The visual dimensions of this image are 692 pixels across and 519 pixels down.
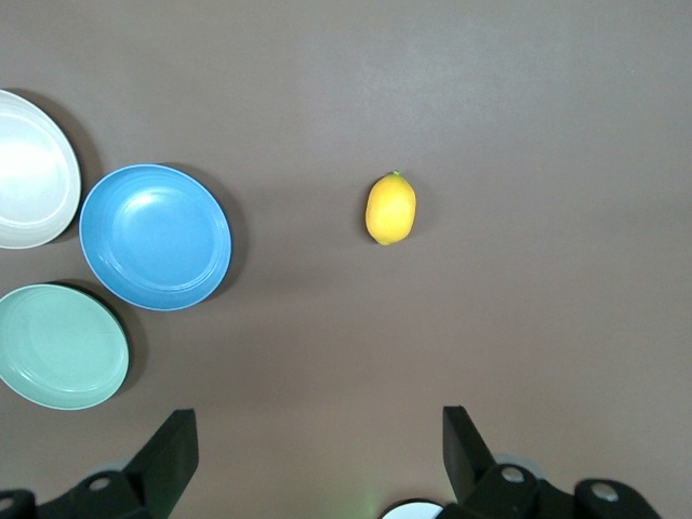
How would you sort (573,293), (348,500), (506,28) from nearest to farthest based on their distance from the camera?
(506,28)
(573,293)
(348,500)

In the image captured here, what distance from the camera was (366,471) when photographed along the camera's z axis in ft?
2.223

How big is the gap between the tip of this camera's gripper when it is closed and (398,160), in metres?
0.430

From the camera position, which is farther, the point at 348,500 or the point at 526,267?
the point at 348,500

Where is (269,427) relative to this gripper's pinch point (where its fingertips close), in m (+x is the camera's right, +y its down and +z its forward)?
(-0.113, 0.202, 0.492)

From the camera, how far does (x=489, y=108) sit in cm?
52.3

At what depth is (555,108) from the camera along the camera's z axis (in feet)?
1.716

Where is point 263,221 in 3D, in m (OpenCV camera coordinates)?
(-0.115, -0.054, 0.565)

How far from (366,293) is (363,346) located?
0.272ft

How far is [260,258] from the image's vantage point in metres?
0.580

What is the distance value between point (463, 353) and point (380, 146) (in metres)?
0.322

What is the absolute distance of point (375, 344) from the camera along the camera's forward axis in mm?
615

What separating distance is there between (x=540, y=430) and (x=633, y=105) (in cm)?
48.7

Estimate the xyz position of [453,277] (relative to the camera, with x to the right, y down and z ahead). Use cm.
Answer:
(14.7, 2.3, 58.6)

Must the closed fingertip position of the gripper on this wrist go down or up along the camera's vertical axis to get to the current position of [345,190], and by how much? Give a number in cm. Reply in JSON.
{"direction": "up", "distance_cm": 15.3}

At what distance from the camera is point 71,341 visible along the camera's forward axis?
0.609 m

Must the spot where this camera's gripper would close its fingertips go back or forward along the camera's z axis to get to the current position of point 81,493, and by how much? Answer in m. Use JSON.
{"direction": "back", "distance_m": 0.064}

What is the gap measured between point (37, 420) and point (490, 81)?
829 millimetres

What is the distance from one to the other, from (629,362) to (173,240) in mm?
686

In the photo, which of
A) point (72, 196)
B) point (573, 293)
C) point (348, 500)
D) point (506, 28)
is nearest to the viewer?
point (506, 28)

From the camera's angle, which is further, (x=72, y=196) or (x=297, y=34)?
(x=72, y=196)

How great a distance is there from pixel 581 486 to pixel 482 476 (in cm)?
2.3

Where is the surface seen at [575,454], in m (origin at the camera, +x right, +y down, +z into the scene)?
(0.366, 0.312, 0.668)

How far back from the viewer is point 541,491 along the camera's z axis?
10.0cm

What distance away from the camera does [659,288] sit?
589 millimetres

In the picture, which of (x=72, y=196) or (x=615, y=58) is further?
(x=72, y=196)

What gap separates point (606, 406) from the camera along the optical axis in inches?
25.32
